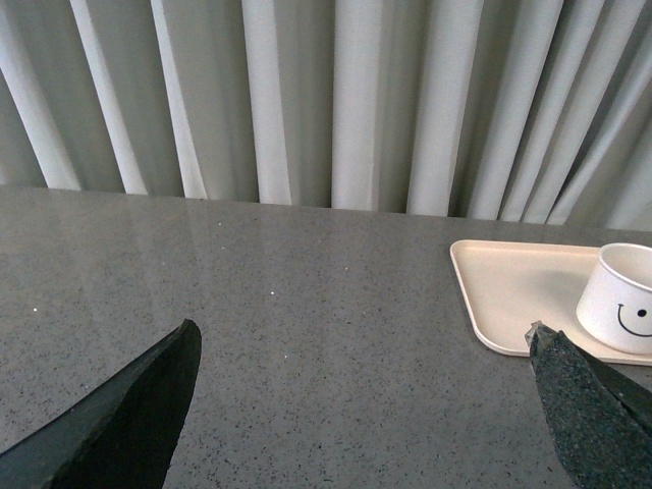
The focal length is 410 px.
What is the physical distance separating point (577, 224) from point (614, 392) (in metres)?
0.729

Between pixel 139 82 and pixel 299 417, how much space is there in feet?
1.883

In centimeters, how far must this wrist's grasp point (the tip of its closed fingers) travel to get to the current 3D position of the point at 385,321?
36.8

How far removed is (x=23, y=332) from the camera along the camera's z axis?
0.436 m

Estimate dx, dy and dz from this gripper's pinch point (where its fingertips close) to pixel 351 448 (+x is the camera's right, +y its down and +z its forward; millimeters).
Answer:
(13, 139, 226)

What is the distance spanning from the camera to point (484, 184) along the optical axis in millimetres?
668

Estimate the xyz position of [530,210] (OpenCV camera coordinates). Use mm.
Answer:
(343, -67, 678)

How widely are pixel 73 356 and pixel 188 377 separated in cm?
39.4

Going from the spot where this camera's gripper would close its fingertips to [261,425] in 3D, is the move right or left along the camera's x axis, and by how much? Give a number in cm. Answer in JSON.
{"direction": "left", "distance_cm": 6.3}

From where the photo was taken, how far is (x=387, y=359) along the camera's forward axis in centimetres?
41.1

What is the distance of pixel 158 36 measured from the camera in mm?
558

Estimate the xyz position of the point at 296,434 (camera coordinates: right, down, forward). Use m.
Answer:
(-0.024, 0.153, 0.337)

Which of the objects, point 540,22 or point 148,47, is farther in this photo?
point 148,47

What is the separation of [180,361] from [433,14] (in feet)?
1.933

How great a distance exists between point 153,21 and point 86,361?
482 millimetres

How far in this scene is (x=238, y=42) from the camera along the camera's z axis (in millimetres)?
601

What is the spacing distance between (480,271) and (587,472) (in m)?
0.498

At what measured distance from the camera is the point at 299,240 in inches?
24.11

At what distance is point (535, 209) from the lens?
0.673 metres

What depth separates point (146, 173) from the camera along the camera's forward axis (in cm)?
72.2

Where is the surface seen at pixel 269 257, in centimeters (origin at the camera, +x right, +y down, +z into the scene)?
(-7.9, 1.0, 57.4)

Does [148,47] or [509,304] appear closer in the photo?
[509,304]

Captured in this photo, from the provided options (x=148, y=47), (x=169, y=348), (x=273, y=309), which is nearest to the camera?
(x=169, y=348)

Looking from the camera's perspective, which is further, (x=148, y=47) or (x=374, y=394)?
(x=148, y=47)

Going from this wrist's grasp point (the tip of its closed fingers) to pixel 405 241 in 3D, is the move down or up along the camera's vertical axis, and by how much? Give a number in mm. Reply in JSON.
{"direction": "up", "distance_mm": 34}

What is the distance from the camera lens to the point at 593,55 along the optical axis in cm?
53.0

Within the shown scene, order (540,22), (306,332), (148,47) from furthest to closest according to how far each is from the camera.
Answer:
(148,47) → (540,22) → (306,332)
